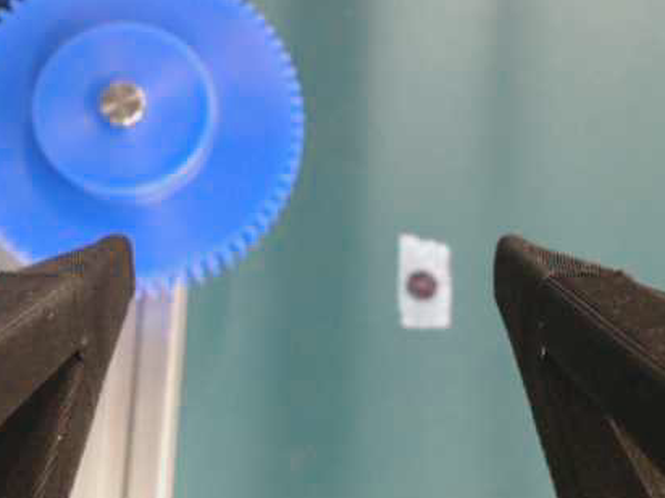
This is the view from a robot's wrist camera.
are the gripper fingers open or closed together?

open

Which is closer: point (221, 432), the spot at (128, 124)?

The spot at (128, 124)

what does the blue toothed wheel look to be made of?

plastic

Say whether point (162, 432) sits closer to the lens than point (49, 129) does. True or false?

False

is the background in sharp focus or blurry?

blurry

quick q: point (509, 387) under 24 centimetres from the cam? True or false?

False

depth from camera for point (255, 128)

30.1 centimetres

